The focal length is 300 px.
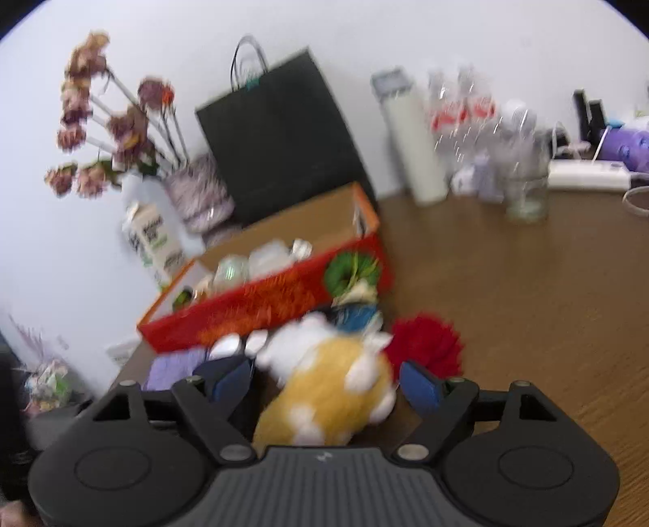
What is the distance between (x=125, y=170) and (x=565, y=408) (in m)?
0.72

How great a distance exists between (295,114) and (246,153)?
11.3 centimetres

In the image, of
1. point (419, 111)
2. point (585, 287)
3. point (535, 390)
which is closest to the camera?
point (535, 390)

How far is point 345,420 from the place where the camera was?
155mm

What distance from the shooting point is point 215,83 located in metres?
0.49

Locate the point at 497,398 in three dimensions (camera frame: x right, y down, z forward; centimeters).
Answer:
(5.4, 3.4, 8.0)

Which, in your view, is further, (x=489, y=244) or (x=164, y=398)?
(x=489, y=244)

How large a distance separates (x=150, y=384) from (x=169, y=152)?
441 millimetres

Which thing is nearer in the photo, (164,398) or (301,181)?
(164,398)

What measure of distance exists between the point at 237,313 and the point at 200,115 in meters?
0.40

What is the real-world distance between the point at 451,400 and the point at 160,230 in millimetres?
597

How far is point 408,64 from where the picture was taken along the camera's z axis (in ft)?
1.48

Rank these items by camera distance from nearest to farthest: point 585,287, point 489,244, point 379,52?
point 585,287 → point 489,244 → point 379,52

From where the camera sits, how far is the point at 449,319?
240mm

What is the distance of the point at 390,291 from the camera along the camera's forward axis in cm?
30.8

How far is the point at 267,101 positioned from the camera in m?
0.44

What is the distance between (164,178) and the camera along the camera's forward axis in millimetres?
506

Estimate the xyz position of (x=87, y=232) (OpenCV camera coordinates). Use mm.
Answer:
(-772, -194, 733)

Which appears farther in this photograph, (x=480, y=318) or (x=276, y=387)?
(x=276, y=387)

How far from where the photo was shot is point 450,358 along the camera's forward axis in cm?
18.4

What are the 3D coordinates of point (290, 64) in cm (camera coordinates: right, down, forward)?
(-6.1, -37.5, 39.1)

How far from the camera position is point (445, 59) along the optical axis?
1.409 ft

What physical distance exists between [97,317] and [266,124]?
3.339 ft
